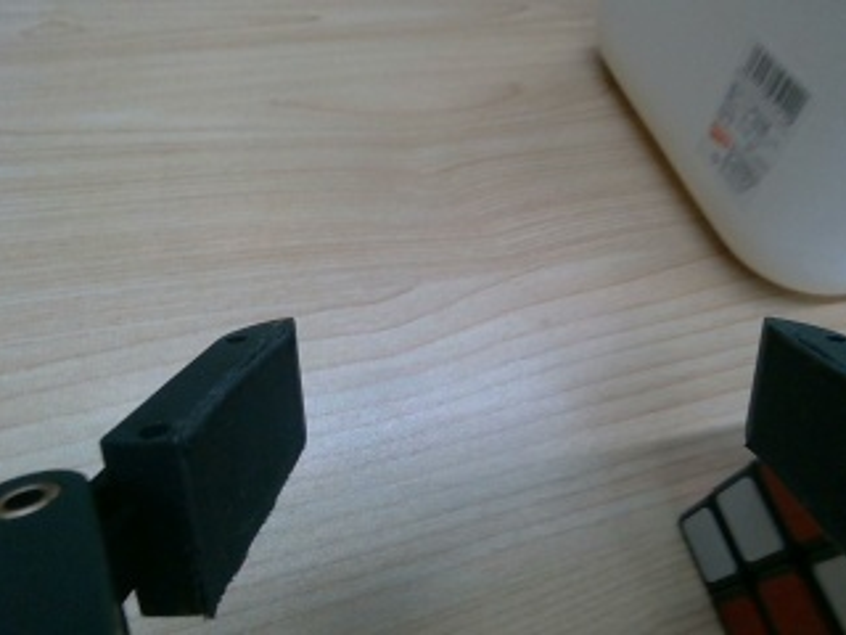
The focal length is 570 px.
the barcode label at column 760, row 117 long side = 1.4 inches
the barcode label at column 760, row 117 distance from viewpoint = 6.2 inches
3D dist the cube at column 757, row 549 to the barcode label at column 760, row 117 = 4.5 inches
